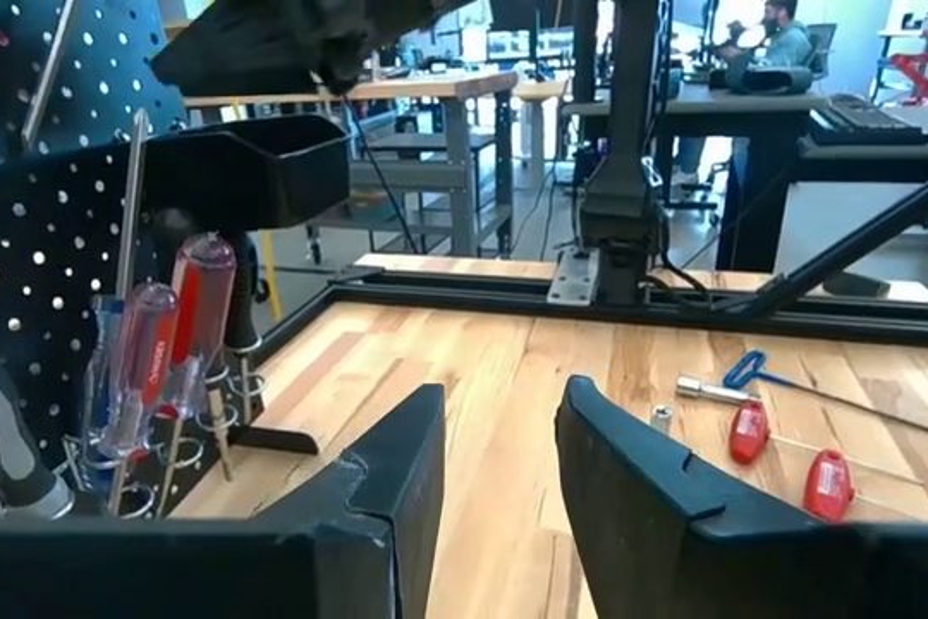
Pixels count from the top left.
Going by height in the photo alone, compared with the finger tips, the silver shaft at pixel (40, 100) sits higher.
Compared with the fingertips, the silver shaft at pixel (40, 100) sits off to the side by 0.22 m left.
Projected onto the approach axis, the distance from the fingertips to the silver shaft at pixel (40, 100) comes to 0.20 m.
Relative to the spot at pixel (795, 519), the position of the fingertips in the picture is higher.
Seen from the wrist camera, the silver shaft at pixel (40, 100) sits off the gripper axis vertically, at 0.06 m up.
